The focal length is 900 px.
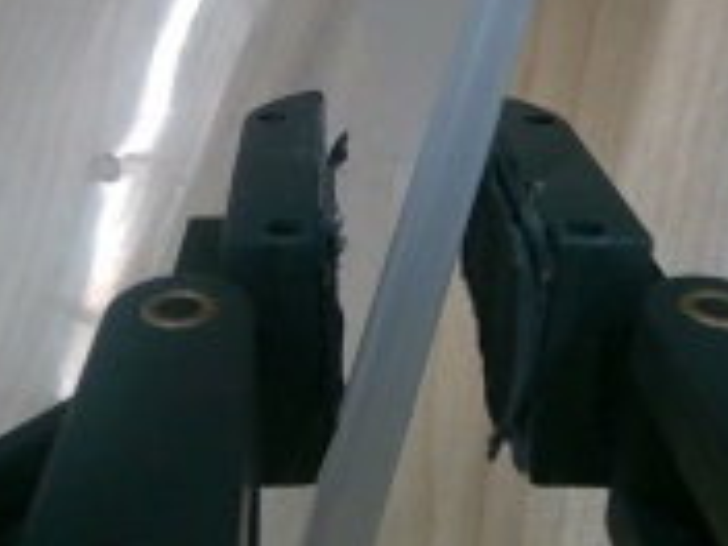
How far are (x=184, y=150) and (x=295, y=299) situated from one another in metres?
0.103

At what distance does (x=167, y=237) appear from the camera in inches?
6.83

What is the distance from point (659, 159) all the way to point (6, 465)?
0.441ft

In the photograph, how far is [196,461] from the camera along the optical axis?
6.2 cm

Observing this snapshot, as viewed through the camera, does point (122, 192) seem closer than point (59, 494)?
No

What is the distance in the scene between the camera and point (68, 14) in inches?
7.26

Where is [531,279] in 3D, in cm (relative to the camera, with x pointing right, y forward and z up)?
(1.5, 8.4, 0.0)

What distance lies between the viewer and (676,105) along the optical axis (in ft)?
0.560

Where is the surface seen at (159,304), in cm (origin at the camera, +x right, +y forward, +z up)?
(-1.8, 7.8, -0.3)

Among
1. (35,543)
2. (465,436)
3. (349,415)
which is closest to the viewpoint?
(35,543)

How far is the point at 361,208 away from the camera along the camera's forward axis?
17.1cm

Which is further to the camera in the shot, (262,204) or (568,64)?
(568,64)

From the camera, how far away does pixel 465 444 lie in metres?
0.162

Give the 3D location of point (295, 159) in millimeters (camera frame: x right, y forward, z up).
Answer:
(-7, 96, 12)

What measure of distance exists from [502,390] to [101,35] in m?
0.130

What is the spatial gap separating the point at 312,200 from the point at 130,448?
3.3 cm

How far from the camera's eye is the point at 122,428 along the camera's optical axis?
6.4 centimetres

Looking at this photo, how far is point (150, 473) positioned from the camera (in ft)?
0.198

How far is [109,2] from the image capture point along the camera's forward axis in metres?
0.184

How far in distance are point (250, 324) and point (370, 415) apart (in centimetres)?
1.4

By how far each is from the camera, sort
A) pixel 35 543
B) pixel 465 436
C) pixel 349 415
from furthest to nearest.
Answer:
pixel 465 436 > pixel 349 415 > pixel 35 543

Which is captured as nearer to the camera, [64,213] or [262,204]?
[262,204]
